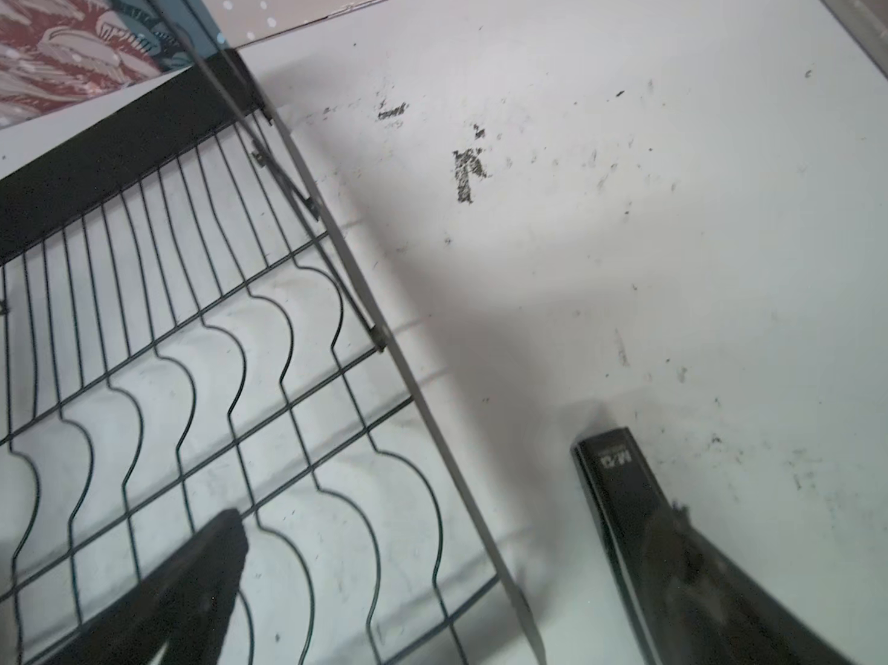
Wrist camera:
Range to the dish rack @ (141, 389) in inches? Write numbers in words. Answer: Ten inches
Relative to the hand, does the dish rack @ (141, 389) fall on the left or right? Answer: Left
